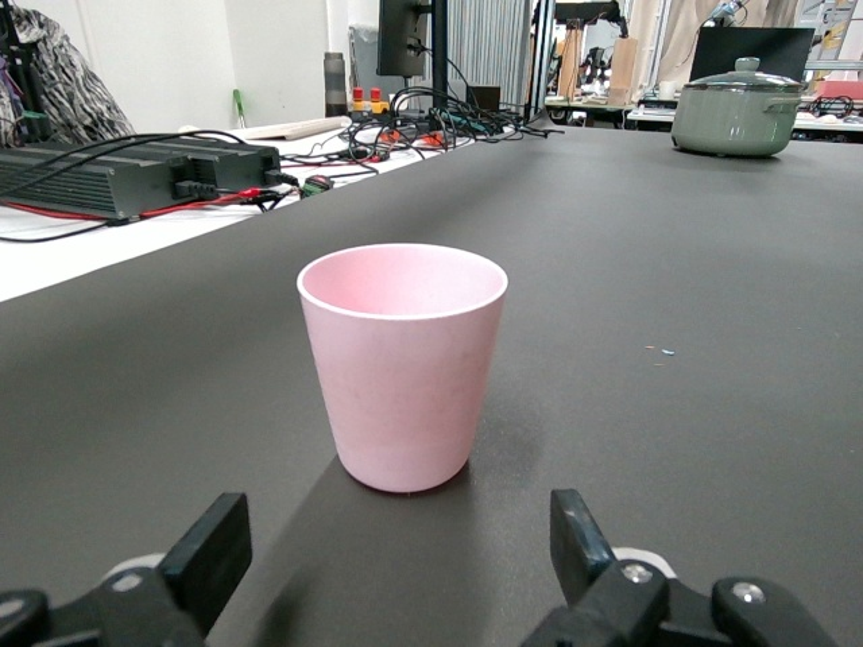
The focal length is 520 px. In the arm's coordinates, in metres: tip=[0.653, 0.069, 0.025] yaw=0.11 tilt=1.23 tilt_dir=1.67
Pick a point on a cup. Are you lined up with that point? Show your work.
Cup: pixel (402, 361)
Where the gripper would land if it went straight down: (404, 572)
Offset right in the picture ≈ 0.000 m
Offset up in the picture ≈ 0.026 m
Picture right, in the arm's axes = (cos(yaw), sin(yaw)) = (cos(0.11), sin(0.11)) = (0.994, 0.110)
Picture up, in the arm's axes = (-sin(yaw), cos(yaw)) = (-0.110, 0.994)
Move = offset right × picture right + offset up × picture up = 0.000 × (0.994, 0.110) + 0.026 × (-0.110, 0.994) = (-0.003, 0.026) m
Goal = tip + move = (0.653, 0.069) + (-0.003, 0.026) = (0.650, 0.095) m
Distance to move = √((-0.003)² + 0.026²) = 0.026 m
Lined up (within 0.02 m)? 0.026 ≥ 0.02, so no
